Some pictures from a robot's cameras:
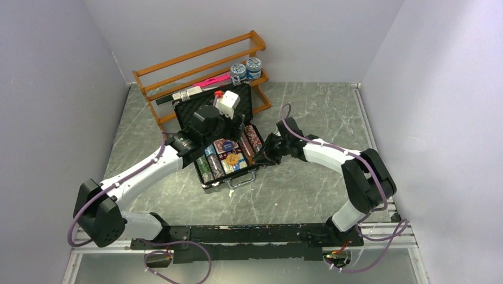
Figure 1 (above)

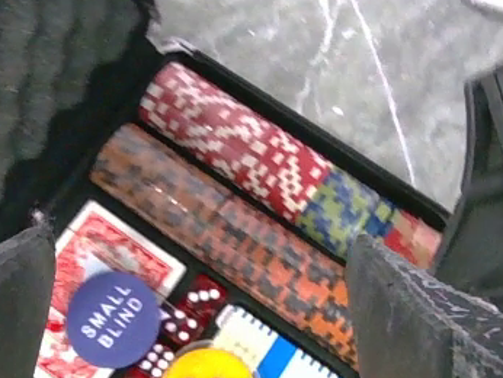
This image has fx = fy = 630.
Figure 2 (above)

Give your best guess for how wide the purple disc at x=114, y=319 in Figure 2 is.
~1.9 inches
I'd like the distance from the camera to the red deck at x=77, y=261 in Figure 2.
~13.1 inches
